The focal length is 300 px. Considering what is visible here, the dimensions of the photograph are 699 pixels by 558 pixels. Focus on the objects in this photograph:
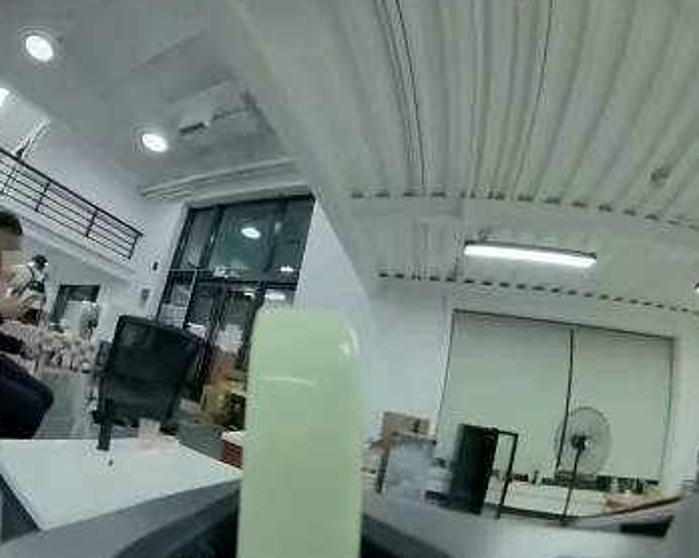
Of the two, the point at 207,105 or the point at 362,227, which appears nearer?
the point at 362,227

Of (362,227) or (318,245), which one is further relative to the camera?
(318,245)

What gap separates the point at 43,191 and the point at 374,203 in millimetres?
6349

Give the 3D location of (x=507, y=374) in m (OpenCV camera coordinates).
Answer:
(2.198, 1.220, 3.969)

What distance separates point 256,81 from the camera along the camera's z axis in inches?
60.61

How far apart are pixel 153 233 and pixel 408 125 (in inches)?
258.88

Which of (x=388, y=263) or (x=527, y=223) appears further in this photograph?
(x=388, y=263)

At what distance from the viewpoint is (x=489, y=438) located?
3111mm

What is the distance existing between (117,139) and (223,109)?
278.2 cm

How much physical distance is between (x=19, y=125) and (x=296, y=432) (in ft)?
25.49

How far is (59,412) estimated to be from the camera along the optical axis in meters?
1.84

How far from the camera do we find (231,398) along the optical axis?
3.86 meters

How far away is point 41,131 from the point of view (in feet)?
12.95

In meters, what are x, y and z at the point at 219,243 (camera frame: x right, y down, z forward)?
(-2.794, -0.842, 6.269)

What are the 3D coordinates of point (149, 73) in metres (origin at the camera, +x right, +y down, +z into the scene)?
(-3.285, -3.910, 4.271)

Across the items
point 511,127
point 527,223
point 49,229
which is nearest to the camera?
point 511,127

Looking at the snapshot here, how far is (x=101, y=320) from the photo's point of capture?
4.90m

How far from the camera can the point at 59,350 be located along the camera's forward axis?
1706 millimetres

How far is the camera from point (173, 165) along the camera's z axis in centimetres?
636.5

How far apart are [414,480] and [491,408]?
58.36 inches

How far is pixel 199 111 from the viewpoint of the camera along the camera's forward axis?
4.82m

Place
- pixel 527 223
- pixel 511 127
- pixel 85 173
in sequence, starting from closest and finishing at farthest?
pixel 511 127 → pixel 527 223 → pixel 85 173

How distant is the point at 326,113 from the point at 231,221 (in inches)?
198.02
